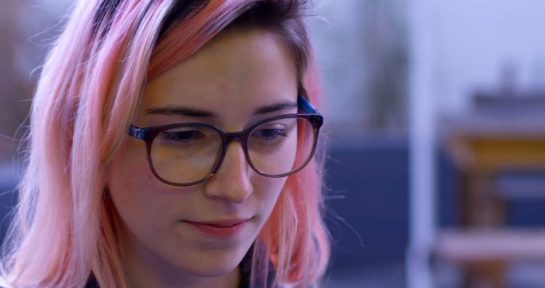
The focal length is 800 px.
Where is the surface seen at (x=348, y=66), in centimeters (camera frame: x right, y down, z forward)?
(52, -53, 550)

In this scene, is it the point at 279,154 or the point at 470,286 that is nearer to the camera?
the point at 279,154

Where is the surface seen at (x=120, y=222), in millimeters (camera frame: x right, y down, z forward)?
(-209, 108, 1090)

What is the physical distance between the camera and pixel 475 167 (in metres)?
3.96

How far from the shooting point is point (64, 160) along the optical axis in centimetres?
105

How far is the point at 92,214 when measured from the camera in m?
1.01

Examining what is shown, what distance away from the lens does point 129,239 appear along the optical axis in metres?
1.09

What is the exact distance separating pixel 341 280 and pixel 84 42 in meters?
4.02

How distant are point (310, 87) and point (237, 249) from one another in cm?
27

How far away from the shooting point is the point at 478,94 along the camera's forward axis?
14.8 feet

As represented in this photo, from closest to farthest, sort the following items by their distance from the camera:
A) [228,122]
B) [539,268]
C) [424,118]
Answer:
1. [228,122]
2. [424,118]
3. [539,268]

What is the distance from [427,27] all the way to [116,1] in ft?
9.48

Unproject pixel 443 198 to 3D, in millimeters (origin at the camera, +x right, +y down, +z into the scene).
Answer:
(1130, 359, 5308)

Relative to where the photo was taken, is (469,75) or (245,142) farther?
(469,75)

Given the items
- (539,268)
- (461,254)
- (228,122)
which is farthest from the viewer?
(539,268)

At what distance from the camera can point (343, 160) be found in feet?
16.5

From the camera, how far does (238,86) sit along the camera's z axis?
97 cm

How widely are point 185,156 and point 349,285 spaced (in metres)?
3.92

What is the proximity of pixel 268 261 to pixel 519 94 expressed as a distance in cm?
361

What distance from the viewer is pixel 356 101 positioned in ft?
18.3

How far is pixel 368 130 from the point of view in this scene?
557cm

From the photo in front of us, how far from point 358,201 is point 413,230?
0.65m
